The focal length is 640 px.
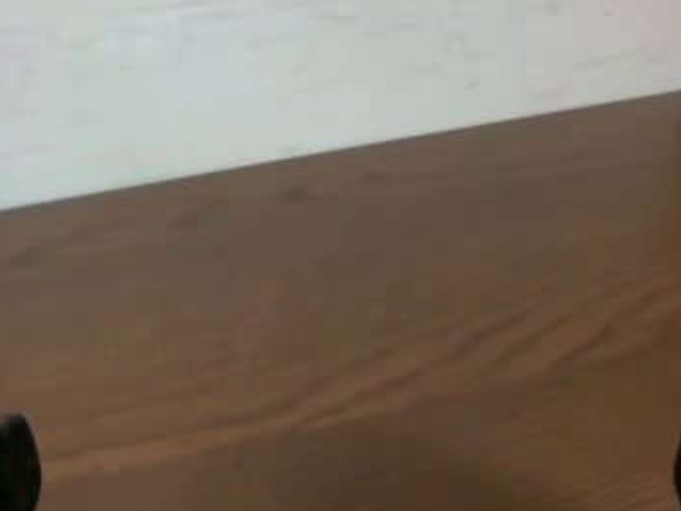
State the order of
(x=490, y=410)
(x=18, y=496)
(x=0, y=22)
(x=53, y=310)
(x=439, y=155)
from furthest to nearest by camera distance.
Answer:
1. (x=439, y=155)
2. (x=0, y=22)
3. (x=53, y=310)
4. (x=490, y=410)
5. (x=18, y=496)

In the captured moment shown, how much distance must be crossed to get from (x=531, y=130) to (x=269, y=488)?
460mm

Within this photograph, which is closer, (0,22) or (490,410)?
(490,410)

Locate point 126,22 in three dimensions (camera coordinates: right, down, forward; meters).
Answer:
(-0.178, -0.194, 0.524)

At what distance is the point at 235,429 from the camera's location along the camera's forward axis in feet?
1.061

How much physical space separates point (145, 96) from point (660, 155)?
45.6 centimetres

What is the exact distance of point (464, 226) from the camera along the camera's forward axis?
1.564 ft

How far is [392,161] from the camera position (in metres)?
0.588

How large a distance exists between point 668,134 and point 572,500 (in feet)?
1.433

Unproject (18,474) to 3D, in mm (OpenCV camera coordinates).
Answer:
(-46, 31, 91)

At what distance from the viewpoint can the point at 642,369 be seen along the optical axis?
0.332 metres

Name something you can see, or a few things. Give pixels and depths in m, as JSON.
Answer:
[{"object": "wall", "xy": [218, 8], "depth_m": 0.535}]

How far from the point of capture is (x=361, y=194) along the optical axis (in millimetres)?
535

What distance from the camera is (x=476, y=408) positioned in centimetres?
32.0

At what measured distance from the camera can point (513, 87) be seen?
0.633m

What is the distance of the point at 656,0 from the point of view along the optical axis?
623 mm

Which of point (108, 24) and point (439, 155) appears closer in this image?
point (108, 24)

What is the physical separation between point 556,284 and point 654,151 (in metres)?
0.239
